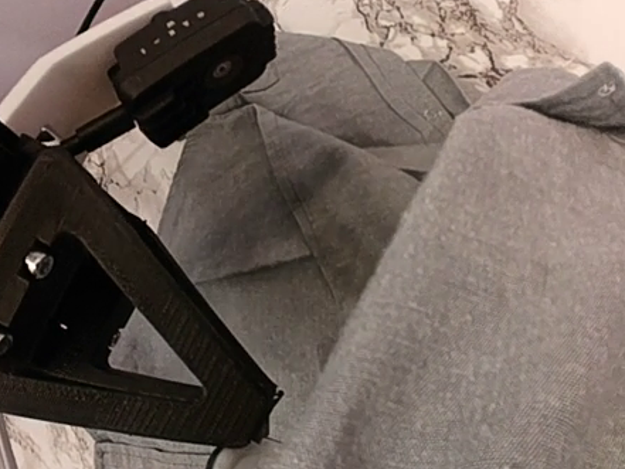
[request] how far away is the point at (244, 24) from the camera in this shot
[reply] 13.5 cm
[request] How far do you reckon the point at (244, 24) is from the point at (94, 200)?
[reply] 7.0 cm
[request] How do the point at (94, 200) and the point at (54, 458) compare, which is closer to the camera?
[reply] The point at (94, 200)
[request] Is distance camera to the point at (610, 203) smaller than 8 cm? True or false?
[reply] False
